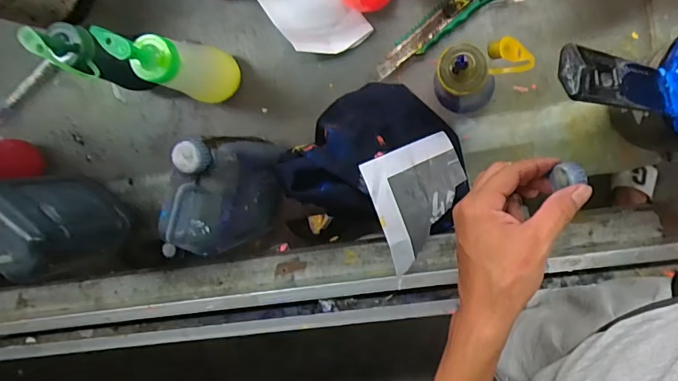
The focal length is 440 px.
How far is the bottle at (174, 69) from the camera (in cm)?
46.6
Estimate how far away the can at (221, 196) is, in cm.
44.9
